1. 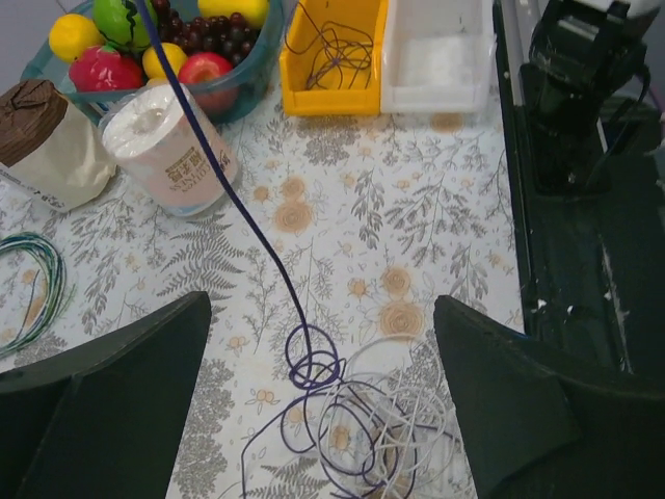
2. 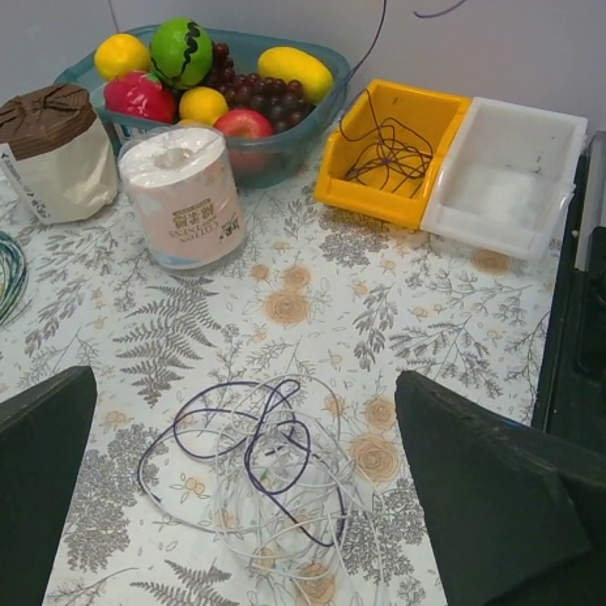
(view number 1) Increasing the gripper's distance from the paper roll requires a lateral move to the right.
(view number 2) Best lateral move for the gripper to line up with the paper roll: left.
